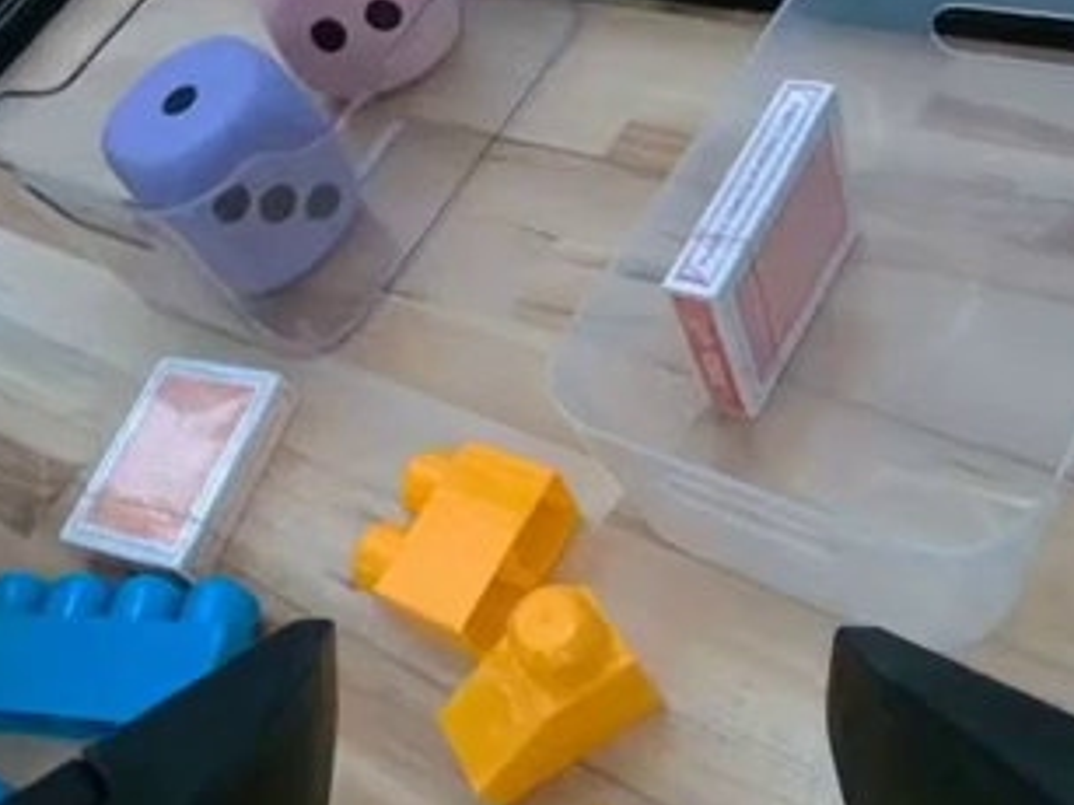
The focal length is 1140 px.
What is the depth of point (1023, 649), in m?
0.327
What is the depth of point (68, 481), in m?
0.501
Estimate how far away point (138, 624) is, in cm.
40.7
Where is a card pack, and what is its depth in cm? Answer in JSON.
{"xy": [760, 243], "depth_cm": 35.6}
